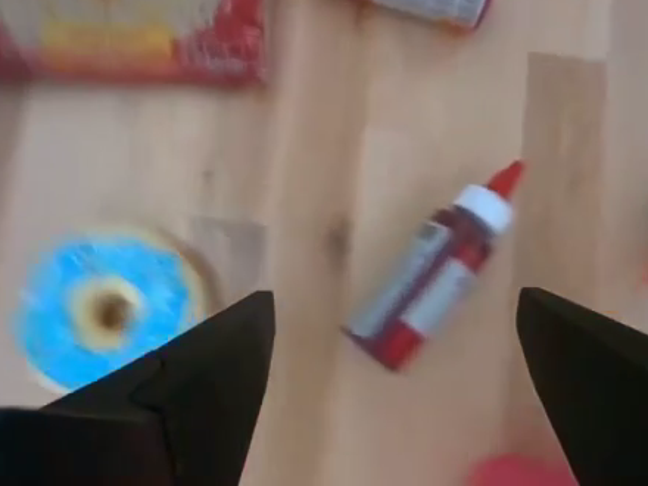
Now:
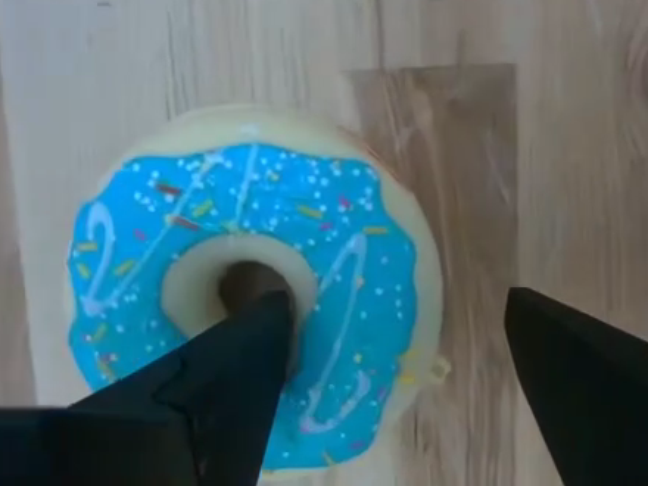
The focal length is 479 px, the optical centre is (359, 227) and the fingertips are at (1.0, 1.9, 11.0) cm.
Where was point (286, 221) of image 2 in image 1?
[136, 276]
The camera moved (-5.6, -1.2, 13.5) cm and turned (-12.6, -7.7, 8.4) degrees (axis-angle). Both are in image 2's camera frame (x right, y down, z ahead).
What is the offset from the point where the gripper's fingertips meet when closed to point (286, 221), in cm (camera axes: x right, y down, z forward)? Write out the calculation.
Match in image 1: (136, 276)
Lens distortion: small
Without the rotation = (136, 276) rotated by (12.6, 7.7, -8.4) degrees = (212, 197)
Disparity in x = 212 − 286 = -74 px
Pixels from centre = 212 − 359 = -147 px
Depth = (focal length × move right − pixels from centre × move ahead) ÷ disparity = (479 × (-5.6) − (-147) × 13.5) ÷ (-74) = (-2682.4 − (-1984.5)) ÷ (-74) = -697.9 ÷ (-74) = 9.4 cm
Right of the camera = (x − centre x) × depth ÷ focal length = (286 − 359) × 9.4 ÷ 479 = -1.4 cm
Down from the camera = (y − centre y) × depth ÷ focal length = (221 − 227) × 9.4 ÷ 479 = -0.1 cm
Offset = (right, down, depth) − fingertips = (-1.4, -0.1, 9.4) − (1.0, 1.9, 11.0) = (-2.4, -2.0, -1.6) cm
Between the fingers? no
